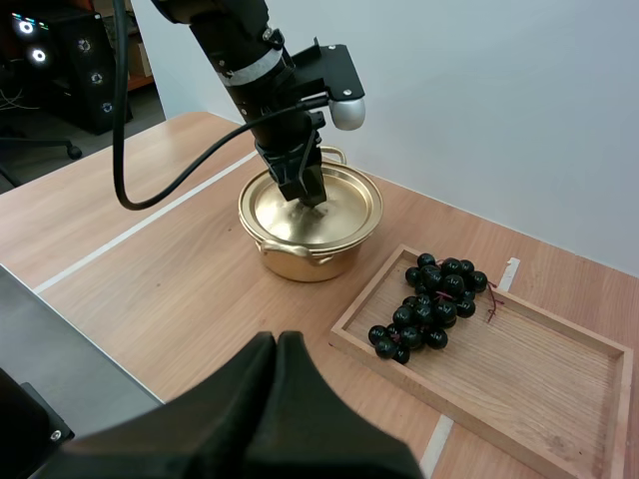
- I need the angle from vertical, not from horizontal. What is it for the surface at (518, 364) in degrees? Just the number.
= 89
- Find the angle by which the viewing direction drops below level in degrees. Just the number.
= 43
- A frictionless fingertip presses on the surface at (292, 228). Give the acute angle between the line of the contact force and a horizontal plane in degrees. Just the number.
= 80
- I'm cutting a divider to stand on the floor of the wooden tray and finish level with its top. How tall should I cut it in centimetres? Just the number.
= 1.6
